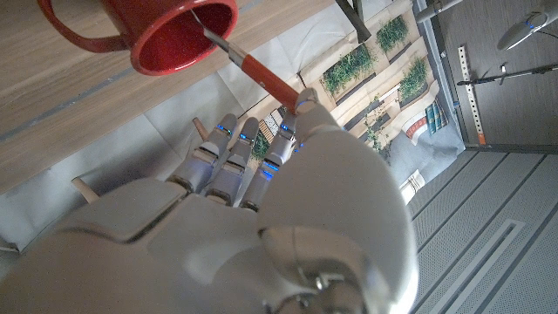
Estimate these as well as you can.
Prompt: Any cup in view? Answer yes or no.
Response: yes

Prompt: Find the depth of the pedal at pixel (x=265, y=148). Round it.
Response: No pedal in view, so I can't say.

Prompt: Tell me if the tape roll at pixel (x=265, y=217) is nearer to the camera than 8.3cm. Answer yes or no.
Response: I'd need a view that shows the tape roll, and this one doesn't.

Prompt: I want to know how far the point at (x=398, y=110) is from the camera. Round it.
Response: 88cm

